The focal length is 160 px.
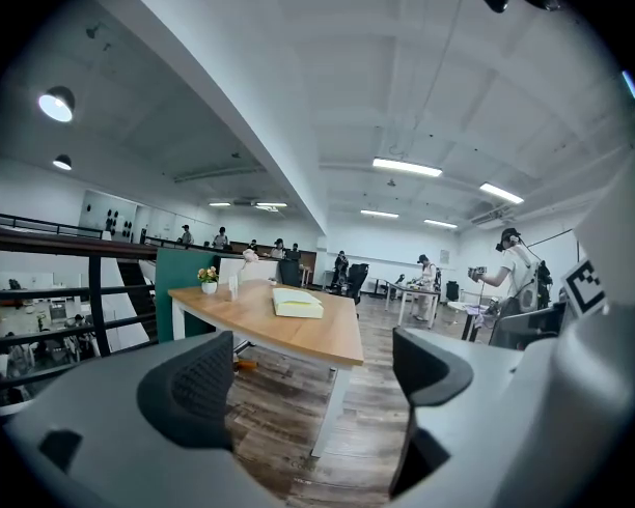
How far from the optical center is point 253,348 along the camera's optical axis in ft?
4.807

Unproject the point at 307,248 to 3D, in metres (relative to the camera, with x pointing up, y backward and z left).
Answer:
(0.217, -5.861, 0.372)

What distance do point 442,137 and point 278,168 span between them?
298.3 centimetres

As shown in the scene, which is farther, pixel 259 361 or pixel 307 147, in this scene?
pixel 307 147

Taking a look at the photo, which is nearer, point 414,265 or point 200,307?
point 200,307

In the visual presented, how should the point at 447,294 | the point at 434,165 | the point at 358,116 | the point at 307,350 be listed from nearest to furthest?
the point at 307,350 → the point at 358,116 → the point at 434,165 → the point at 447,294

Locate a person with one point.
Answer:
(515, 272)

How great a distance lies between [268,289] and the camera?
3.910 ft

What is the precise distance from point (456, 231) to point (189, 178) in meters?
10.518

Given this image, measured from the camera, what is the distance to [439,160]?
2592 millimetres

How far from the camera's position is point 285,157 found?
189.6 centimetres

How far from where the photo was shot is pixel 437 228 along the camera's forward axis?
17.715ft

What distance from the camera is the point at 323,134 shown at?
267.3 cm

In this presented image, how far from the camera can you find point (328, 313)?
34.98 inches

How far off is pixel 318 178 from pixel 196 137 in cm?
317.4

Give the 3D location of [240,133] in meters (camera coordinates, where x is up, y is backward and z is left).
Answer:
(1.149, -1.172, 0.728)

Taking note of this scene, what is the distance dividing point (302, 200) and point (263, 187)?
9.745 ft

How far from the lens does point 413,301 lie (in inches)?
150.69
